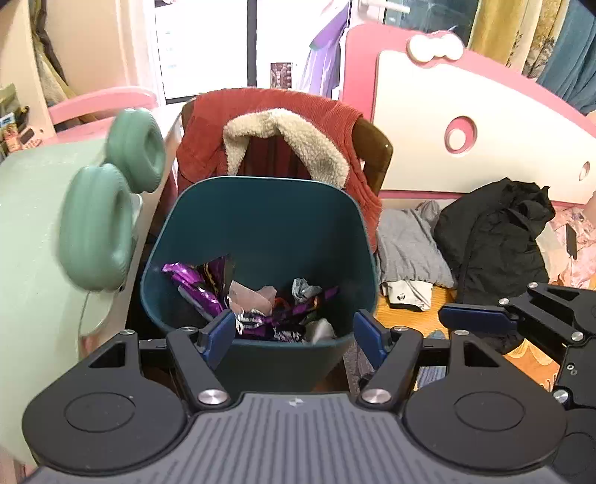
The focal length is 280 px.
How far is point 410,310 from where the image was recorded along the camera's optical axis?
584mm

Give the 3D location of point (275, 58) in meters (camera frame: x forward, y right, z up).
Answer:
(1.830, -0.150, 1.495)

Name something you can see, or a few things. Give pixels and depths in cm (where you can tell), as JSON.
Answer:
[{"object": "pink-and-white board", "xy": [466, 123], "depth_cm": 56.3}, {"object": "pale desk", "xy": [30, 208]}, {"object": "teal bin", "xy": [268, 223], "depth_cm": 39.5}, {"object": "red fleece-lined jacket", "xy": [276, 123], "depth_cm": 43.9}]

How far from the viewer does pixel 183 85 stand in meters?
1.916

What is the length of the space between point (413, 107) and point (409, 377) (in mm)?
638

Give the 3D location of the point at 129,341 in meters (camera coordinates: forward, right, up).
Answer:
(0.082, -0.058, -0.033)

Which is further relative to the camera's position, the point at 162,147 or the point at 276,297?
the point at 276,297

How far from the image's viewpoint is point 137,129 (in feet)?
0.603

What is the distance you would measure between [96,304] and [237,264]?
0.260m

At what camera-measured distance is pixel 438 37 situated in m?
0.437

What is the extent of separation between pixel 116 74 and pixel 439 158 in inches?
33.74

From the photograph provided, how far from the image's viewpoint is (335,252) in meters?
0.383

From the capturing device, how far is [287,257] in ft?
1.432

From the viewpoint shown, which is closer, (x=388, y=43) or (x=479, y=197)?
(x=388, y=43)

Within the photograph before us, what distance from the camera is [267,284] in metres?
0.472

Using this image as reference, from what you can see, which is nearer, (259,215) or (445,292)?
(259,215)

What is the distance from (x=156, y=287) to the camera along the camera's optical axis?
9.80 inches

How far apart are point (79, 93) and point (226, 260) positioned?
665 millimetres
